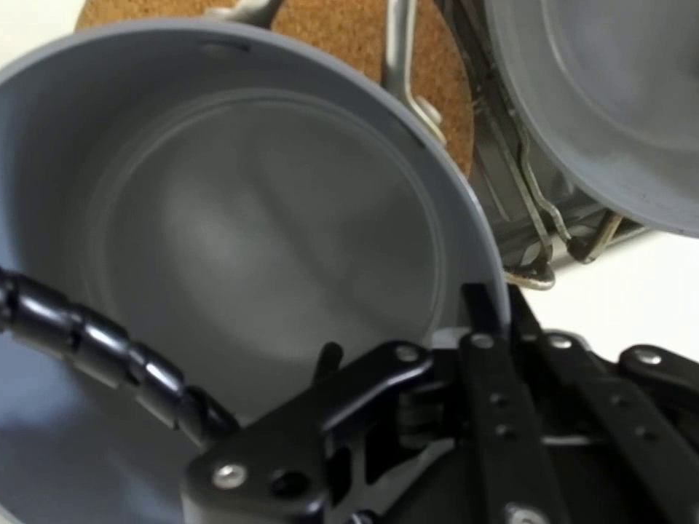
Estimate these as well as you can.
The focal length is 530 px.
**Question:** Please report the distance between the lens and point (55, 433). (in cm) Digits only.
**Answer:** 19.7

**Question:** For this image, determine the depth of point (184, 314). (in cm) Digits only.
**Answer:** 22.4

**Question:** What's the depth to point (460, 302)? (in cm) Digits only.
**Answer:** 17.7

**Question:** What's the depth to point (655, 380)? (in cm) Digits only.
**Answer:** 10.8

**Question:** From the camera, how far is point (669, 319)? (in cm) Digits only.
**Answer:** 29.6

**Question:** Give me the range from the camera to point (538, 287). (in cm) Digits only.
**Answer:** 27.3

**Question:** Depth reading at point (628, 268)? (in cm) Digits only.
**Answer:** 28.8

